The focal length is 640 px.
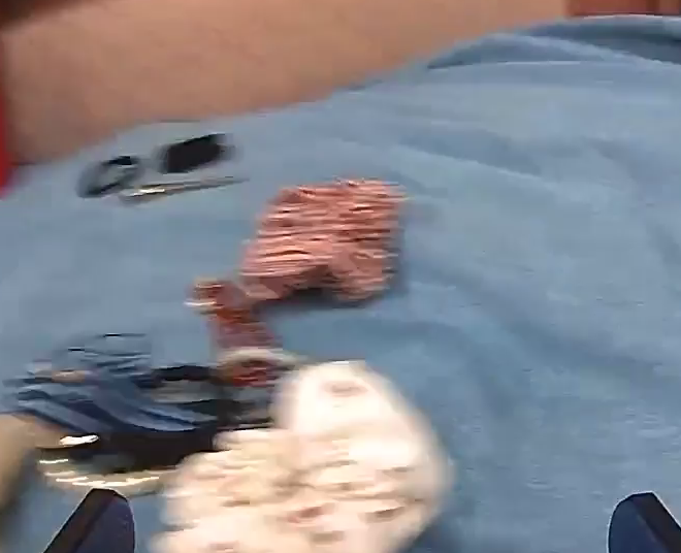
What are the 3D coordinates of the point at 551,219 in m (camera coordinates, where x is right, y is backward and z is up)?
(0.106, -0.307, 0.030)

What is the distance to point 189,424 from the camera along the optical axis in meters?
0.245

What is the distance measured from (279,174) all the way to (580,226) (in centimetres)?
19.8

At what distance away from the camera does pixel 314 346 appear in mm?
270

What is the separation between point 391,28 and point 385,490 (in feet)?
1.572

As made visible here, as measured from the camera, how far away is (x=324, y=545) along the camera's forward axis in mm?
168

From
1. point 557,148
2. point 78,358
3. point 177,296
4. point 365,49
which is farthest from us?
point 365,49

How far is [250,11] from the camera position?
1.804 ft

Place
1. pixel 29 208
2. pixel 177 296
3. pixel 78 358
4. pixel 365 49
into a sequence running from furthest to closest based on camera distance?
pixel 365 49
pixel 29 208
pixel 177 296
pixel 78 358

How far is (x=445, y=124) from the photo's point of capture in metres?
0.423

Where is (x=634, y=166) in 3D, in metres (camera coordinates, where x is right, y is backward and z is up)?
(0.168, -0.336, 0.066)

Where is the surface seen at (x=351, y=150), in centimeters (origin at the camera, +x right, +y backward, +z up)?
(0.7, -41.7, 8.4)

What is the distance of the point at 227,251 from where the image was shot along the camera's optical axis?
1.133ft

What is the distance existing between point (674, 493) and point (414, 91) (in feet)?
1.264

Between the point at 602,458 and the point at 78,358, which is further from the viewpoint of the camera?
the point at 78,358

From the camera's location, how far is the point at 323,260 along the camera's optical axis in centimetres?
28.1

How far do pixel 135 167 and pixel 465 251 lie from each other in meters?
0.278

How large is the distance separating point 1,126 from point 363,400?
1.630 feet

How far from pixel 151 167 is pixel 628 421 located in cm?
37.5

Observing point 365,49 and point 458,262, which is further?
point 365,49

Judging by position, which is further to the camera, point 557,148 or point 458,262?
point 557,148

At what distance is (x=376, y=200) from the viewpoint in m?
0.304

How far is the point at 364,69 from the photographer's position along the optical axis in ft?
1.871
